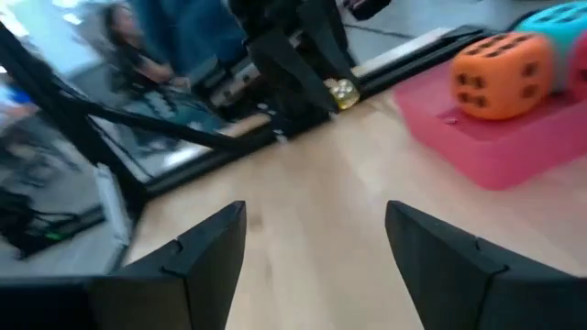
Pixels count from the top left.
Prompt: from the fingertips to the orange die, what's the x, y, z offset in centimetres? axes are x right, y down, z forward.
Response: (21.6, -11.4, 21.0)

